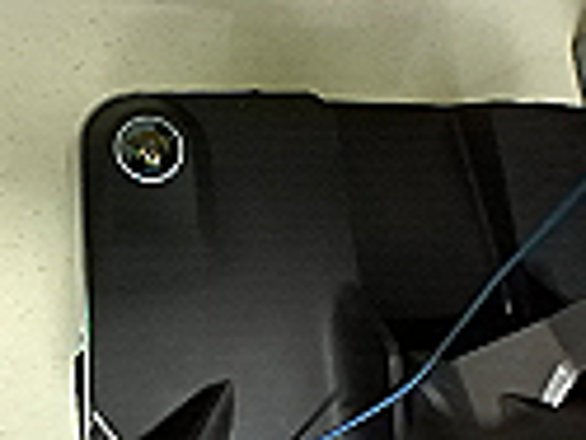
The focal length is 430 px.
**Question:** Is the spot at [396, 30] nearer the camera than the spot at [363, 306] is? Reply YES or NO.
**Answer:** NO.

**Question:** What is the depth value of the spot at [105, 414] in m? Reply in plain English.
**Answer:** Seen from the camera, the spot at [105, 414] lies at a depth of 0.322 metres.

**Question:** Give the 3D distance separating the spot at [307, 348] and the spot at [363, 306]. Report lengths in m. Reply in plain English.
**Answer:** The distance of the spot at [307, 348] from the spot at [363, 306] is about 0.062 metres.

**Question:** Please estimate how far the spot at [241, 227] lies from the spot at [105, 414]. Report lengths in m. Reply in plain English.
**Answer:** The 3D distance between the spot at [241, 227] and the spot at [105, 414] comes to 0.178 metres.

**Question:** What depth does the camera see the spot at [344, 86] at in m? Reply in plain English.
**Answer:** The distance from the camera to the spot at [344, 86] comes out to 0.748 metres.

